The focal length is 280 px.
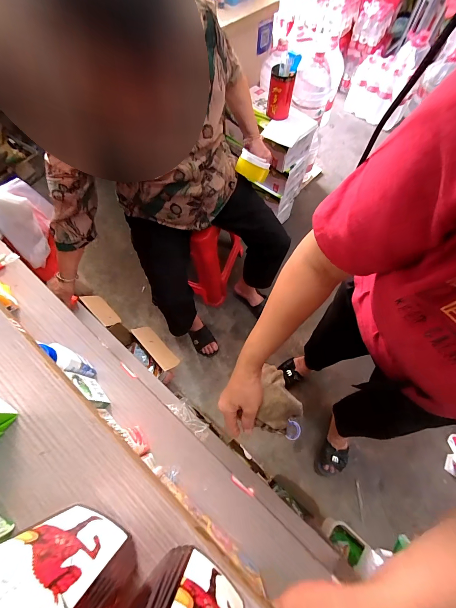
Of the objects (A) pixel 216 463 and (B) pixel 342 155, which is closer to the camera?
(A) pixel 216 463

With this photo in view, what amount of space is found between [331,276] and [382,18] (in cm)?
216.1

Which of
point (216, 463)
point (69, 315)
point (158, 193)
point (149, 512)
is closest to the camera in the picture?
point (149, 512)

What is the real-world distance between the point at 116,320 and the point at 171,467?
2.542 ft

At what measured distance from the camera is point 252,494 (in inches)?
18.61

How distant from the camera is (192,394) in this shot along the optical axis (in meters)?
1.201

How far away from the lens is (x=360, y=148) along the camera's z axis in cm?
170.3

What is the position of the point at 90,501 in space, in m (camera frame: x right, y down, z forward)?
(-0.087, 0.125, 0.190)

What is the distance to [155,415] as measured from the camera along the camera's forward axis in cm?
50.9

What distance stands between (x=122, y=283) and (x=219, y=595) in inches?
54.88

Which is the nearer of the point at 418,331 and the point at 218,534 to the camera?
the point at 418,331

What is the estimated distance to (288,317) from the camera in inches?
15.09

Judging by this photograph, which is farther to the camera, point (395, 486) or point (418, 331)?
point (395, 486)

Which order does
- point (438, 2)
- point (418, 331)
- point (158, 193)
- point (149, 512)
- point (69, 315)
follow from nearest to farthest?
point (149, 512), point (418, 331), point (69, 315), point (158, 193), point (438, 2)

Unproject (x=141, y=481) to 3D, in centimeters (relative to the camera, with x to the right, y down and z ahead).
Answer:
(-5.7, 11.8, 19.7)

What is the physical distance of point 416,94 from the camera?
151.7 centimetres

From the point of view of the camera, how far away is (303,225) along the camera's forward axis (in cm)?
146.8

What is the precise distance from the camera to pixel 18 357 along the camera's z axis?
0.745ft

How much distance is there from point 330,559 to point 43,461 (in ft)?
2.463

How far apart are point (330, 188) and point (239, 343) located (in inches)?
44.60

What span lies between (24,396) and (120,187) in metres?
0.698

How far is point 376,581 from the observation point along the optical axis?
276mm

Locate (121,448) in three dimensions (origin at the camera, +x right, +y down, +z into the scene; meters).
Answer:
(-0.073, 0.100, 0.205)
